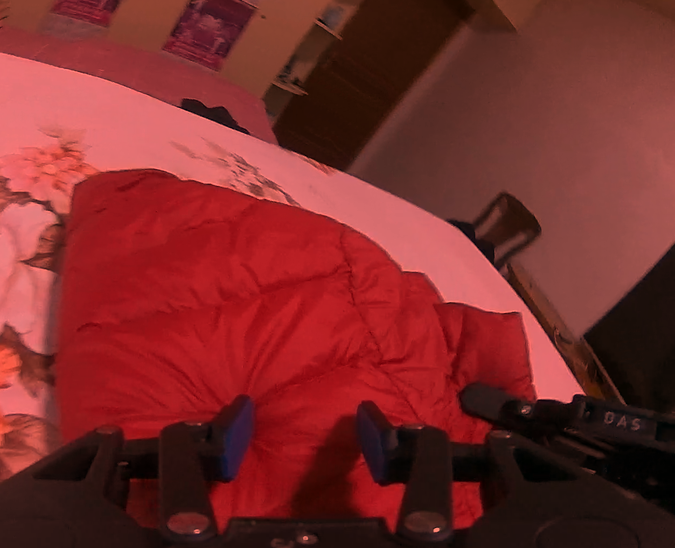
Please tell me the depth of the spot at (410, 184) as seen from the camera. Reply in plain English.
Maybe 298 cm.
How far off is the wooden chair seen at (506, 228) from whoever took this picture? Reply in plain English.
Close to 223 cm.
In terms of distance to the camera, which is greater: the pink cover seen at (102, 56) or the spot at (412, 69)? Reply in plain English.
The spot at (412, 69) is further.
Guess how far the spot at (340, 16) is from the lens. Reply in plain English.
It's 247 cm away.
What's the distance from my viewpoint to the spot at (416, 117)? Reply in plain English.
311 cm, roughly.
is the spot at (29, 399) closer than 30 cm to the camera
yes
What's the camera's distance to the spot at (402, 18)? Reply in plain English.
About 262 cm from the camera.
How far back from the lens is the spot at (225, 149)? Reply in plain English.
About 53 cm from the camera.
